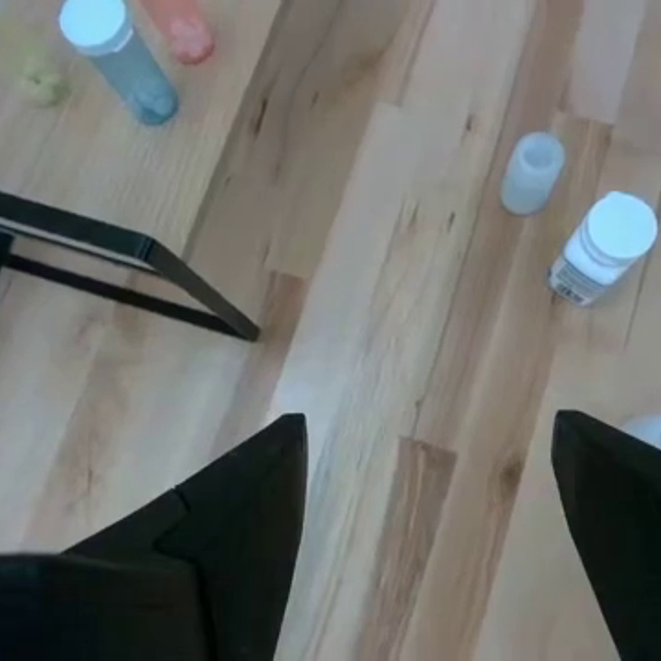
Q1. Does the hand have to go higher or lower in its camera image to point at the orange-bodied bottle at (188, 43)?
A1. To point right at the orange-bodied bottle at (188, 43), the image-frame shift for the gripper is up.

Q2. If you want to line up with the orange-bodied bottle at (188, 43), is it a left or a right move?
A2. In this image, the orange-bodied bottle at (188, 43) sits on the gripper's left.

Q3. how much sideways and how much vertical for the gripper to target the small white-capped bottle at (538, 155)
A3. To face the small white-capped bottle at (538, 155) head-on, the hand should translate 92 mm to the right and 36 mm up.

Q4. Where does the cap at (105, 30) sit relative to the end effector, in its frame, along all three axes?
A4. In the tool frame, the cap at (105, 30) is offset from the fingertips by 118 mm to the left, 90 mm up and 165 mm forward.

